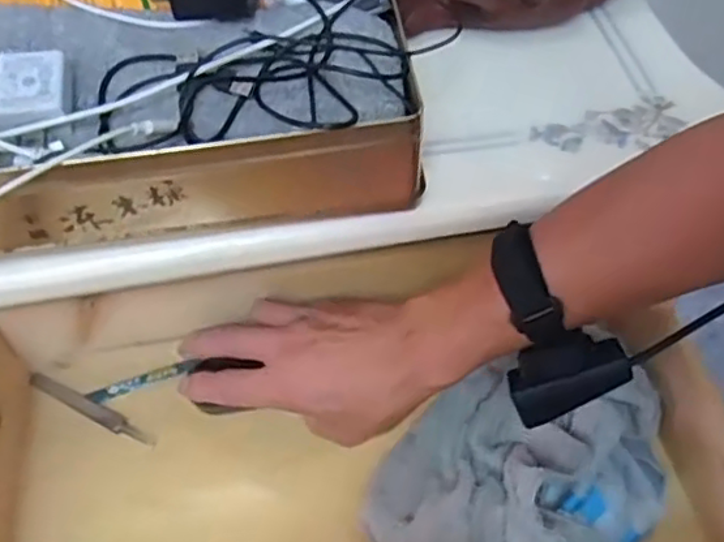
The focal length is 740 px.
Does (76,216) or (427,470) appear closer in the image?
(76,216)

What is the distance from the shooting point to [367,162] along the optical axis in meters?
0.403

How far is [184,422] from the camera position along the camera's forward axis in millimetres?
547

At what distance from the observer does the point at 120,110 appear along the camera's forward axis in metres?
0.422

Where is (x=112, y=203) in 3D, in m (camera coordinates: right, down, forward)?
(-0.127, -0.037, 0.397)

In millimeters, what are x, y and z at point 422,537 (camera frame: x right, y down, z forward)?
(38, 158, 455)

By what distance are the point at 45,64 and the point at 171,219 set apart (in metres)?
0.108

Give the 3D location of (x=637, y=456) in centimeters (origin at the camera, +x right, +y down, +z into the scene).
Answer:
(19.3, 12.8, 50.8)

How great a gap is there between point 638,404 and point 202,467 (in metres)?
0.301

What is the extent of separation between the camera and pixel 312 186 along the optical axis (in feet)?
1.357

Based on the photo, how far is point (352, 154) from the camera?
39.7 cm

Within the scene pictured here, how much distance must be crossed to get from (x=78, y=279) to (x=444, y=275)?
0.847ft

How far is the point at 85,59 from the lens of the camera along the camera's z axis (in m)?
0.439

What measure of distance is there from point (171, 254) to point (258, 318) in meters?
0.086

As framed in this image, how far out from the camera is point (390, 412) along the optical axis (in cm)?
44.5

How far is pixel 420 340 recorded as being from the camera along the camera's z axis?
43.1 centimetres

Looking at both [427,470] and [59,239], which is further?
[427,470]

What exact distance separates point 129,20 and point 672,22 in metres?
0.832

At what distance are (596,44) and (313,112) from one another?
0.268 metres

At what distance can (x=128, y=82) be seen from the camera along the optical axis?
0.436 m
